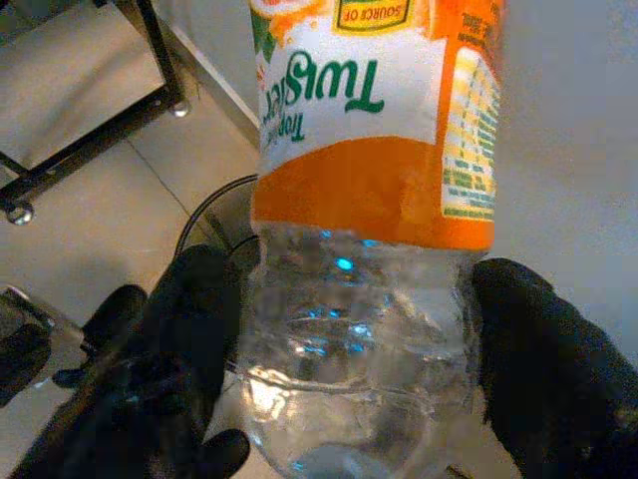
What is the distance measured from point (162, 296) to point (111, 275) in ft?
2.151

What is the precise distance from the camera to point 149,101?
2.265 feet

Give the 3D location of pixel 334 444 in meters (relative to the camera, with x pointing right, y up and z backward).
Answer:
(0.003, -0.044, -0.084)

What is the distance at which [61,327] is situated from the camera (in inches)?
18.50

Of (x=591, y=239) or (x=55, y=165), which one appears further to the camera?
(x=55, y=165)

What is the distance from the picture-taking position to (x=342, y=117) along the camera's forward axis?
71 mm

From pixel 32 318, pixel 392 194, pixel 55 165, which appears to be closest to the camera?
pixel 392 194

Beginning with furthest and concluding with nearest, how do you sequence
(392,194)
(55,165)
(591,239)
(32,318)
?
(55,165), (32,318), (591,239), (392,194)

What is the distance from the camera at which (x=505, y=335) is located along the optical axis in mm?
78

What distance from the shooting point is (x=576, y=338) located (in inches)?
2.55

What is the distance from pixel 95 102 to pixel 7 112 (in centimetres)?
13.0

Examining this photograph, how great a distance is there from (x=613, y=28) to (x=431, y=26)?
0.155 meters

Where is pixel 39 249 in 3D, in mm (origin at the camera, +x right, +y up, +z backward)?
(-451, -23, -647)

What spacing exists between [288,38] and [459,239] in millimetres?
50

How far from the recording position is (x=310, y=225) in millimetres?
74

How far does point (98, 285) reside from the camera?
642 mm

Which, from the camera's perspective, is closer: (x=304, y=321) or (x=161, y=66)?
(x=304, y=321)

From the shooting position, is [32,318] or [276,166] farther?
[32,318]

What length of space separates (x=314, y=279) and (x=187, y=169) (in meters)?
0.669

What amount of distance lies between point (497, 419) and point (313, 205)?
0.185ft

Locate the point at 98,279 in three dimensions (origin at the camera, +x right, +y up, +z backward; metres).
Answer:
(-0.354, -0.070, -0.644)

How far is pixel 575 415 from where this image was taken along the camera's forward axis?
61mm

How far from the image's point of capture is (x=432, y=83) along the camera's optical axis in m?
0.070
